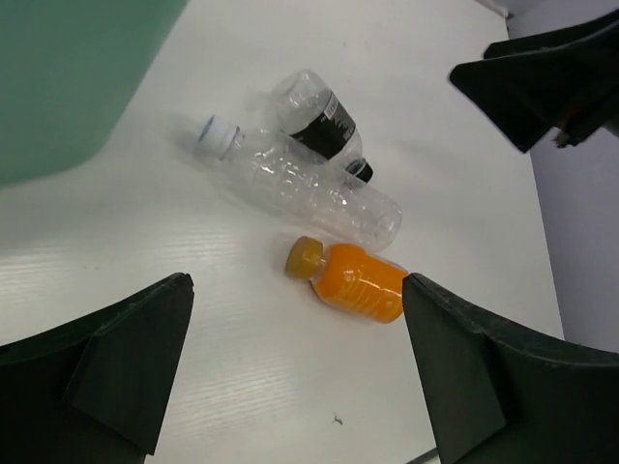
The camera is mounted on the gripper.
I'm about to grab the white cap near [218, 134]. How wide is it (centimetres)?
Roughly 2.3 centimetres.
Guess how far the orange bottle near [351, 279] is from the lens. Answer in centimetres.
Roughly 34.5 centimetres.
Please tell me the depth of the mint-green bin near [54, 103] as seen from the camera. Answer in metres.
Roughly 0.165 metres.
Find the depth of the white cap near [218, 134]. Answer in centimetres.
Roughly 30.1 centimetres.
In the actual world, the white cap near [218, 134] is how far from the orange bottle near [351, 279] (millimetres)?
Roughly 169 millimetres.
